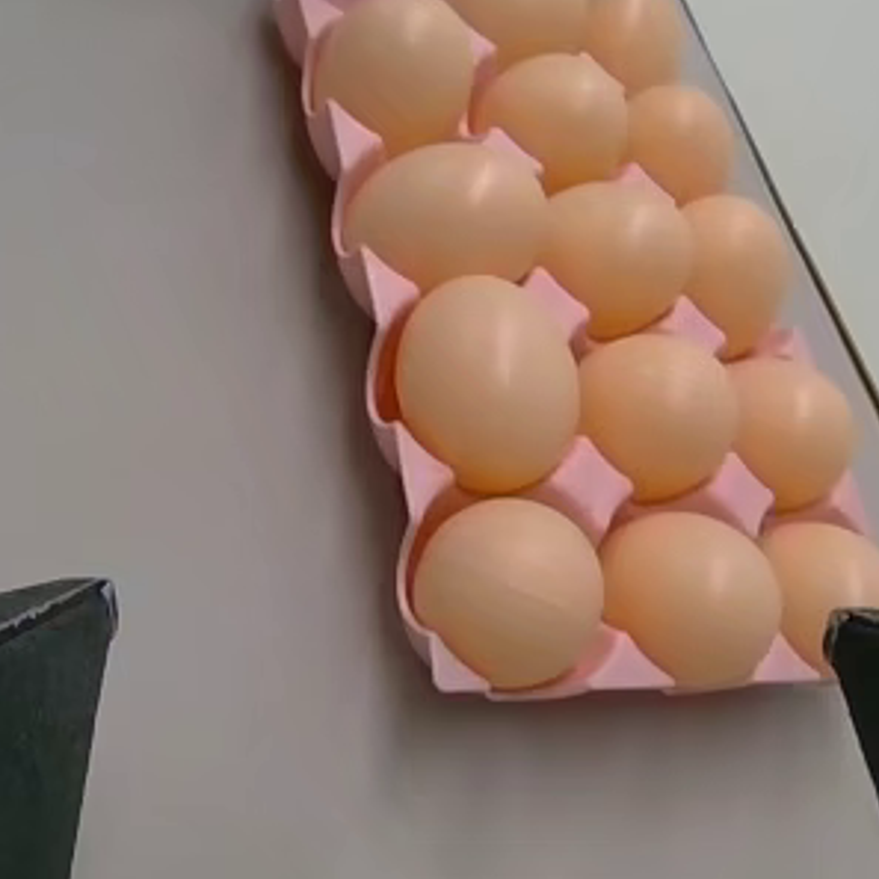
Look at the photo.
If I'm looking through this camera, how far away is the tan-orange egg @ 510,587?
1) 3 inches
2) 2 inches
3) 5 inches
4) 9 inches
4

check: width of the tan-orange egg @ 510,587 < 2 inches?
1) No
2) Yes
2

